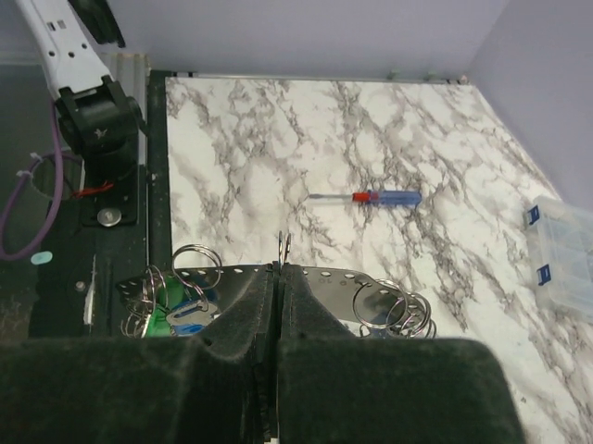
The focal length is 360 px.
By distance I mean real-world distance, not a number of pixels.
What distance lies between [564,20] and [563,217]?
1.232 feet

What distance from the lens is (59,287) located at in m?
0.430

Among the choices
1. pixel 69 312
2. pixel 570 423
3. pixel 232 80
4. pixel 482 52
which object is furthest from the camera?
pixel 482 52

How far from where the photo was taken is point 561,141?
0.692m

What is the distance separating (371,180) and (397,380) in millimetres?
612

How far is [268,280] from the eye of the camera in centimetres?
11.8

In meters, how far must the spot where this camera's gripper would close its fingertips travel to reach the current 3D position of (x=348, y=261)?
0.388

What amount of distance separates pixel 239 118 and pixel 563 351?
24.58 inches

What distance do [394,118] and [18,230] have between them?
65.4 centimetres

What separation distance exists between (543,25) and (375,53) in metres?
0.325

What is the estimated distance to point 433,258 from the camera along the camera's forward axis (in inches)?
21.95

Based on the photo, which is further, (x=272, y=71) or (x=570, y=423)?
(x=272, y=71)

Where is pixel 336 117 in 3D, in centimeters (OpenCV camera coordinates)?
(7.2, -20.6, 70.0)

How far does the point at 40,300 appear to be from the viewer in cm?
41.9

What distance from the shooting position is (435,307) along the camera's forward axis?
0.512 m

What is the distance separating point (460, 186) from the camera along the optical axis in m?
0.659

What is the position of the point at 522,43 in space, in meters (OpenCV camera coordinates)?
(0.467, -0.379, 0.752)

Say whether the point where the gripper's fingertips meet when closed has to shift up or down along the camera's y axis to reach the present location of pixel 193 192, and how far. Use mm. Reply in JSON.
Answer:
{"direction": "up", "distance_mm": 67}

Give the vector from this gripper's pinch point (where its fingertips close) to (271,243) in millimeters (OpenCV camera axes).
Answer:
(-35, 8, 371)

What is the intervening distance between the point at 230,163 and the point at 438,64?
60.2 centimetres

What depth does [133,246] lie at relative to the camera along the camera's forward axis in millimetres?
480

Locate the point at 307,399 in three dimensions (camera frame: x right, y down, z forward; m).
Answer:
(0.001, 0.014, 0.029)

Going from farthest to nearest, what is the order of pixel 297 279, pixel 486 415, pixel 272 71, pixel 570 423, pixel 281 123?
1. pixel 272 71
2. pixel 281 123
3. pixel 570 423
4. pixel 297 279
5. pixel 486 415

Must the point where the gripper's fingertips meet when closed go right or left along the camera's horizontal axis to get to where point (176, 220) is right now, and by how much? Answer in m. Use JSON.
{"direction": "left", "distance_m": 0.168}

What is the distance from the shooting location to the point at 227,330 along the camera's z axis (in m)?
0.079

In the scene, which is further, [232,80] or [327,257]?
[232,80]

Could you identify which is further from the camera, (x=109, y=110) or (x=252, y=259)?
(x=252, y=259)
